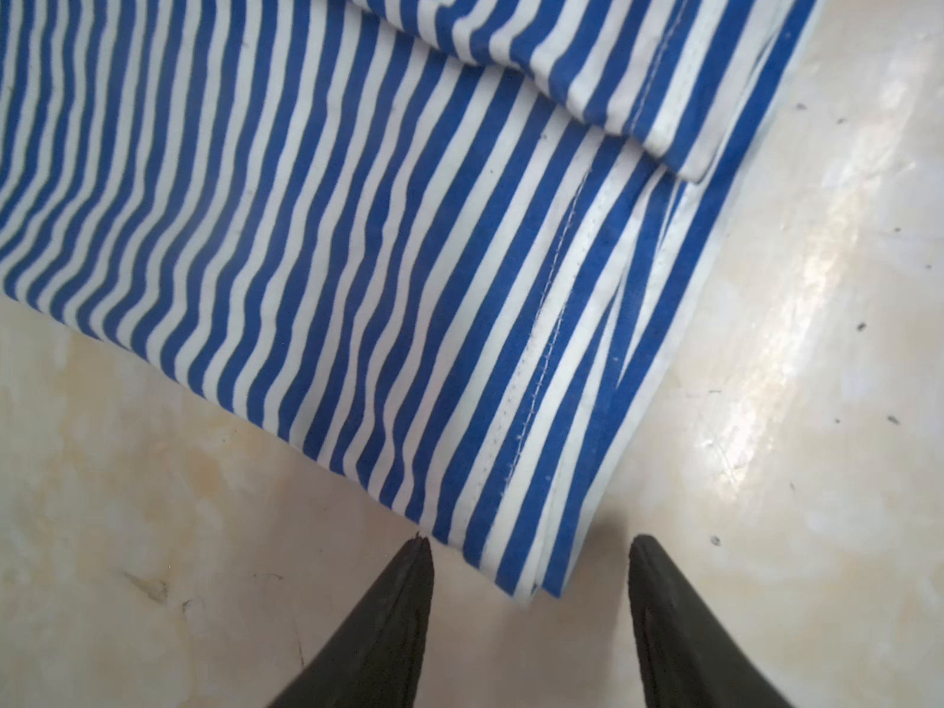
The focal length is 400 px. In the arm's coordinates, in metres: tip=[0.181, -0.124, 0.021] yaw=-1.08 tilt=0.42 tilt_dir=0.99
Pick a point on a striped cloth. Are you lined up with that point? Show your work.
Striped cloth: at (387, 222)
Spot straight below the gripper: (529, 548)
Error right in the image ≈ -0.038 m
Error up in the image ≈ 0.079 m
Image right, in the arm's axes = (cos(yaw), sin(yaw)) = (cos(-1.08), sin(-1.08)) = (0.471, -0.882)
Image up, in the arm's axes = (-sin(yaw), cos(yaw)) = (0.882, 0.471)
Move = error right × image right + error up × image up = -0.038 × (0.471, -0.882) + 0.079 × (0.882, 0.471) = (0.052, 0.071) m
Target = tip + move = (0.181, -0.124) + (0.052, 0.071) = (0.233, -0.053) m
Distance to move = √(0.052² + 0.071²) = 0.088 m
Lined up (within 0.02 m)? 0.088 ≥ 0.02, so no
